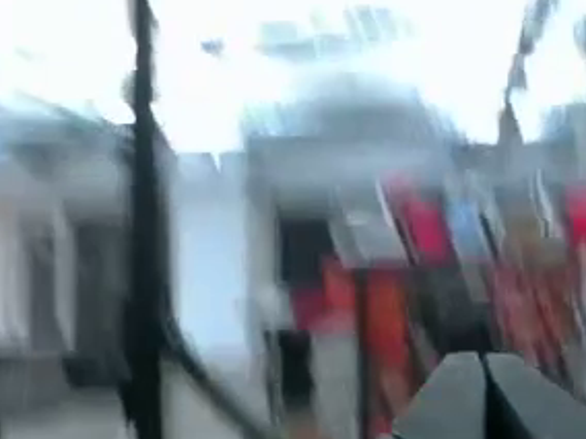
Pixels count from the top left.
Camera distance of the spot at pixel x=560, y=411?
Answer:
7.8 cm.
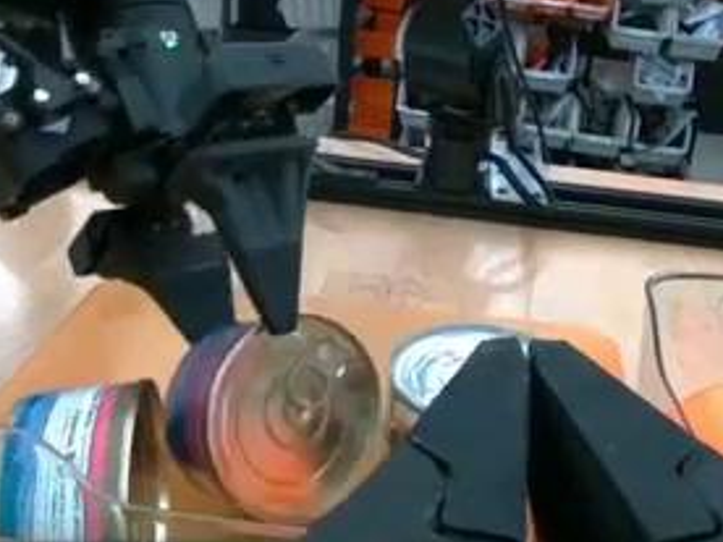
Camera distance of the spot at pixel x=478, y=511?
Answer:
6.3 cm.
